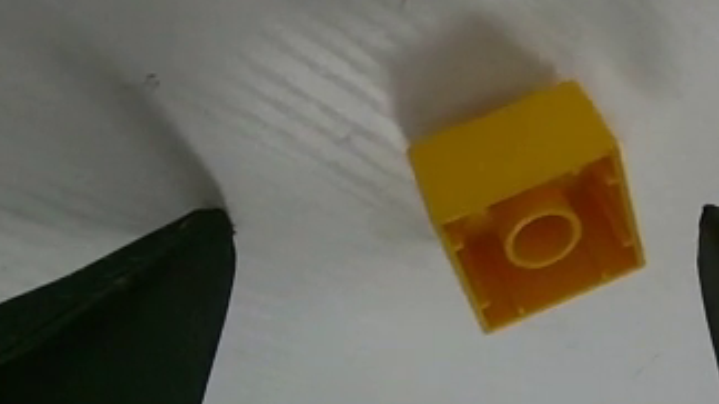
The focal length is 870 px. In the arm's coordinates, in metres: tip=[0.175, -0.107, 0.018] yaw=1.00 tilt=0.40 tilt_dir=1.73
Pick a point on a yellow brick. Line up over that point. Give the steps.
Yellow brick: pixel (524, 203)
Spot straight below the gripper: (458, 224)
Error right in the image ≈ 0.009 m
Error up in the image ≈ 0.008 m
Image right, in the arm's axes = (cos(yaw), sin(yaw)) = (cos(1.00), sin(1.00)) = (0.540, 0.841)
Image up, in the arm's axes = (-sin(yaw), cos(yaw)) = (-0.841, 0.540)
Move = error right · image right + error up · image up = 0.009 · (0.540, 0.841) + 0.008 · (-0.841, 0.540) = (-0.002, 0.012) m
New position = tip + move = (0.175, -0.107) + (-0.002, 0.012) = (0.173, -0.095) m
Distance to move = √((-0.002)² + 0.012²) = 0.012 m
Lined up before the move (within 0.02 m)? 0.012 < 0.02, so yes
